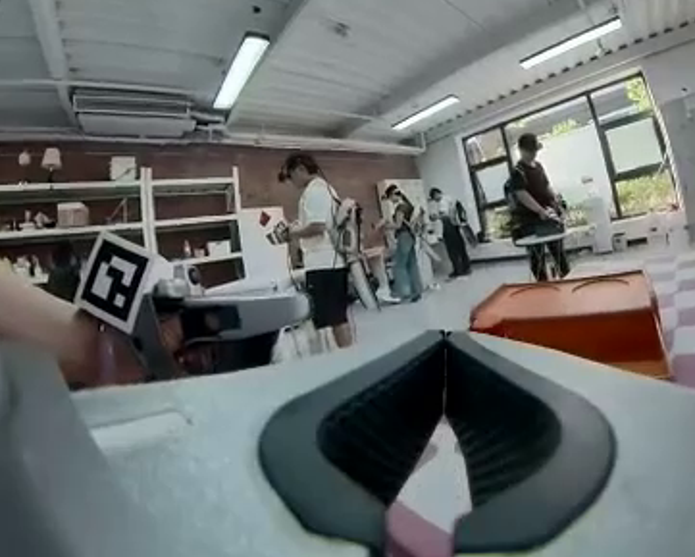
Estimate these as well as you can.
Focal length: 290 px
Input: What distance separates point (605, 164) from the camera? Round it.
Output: 305 centimeters
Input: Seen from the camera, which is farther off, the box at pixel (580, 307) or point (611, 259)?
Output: point (611, 259)
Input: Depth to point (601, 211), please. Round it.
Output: 295 centimeters
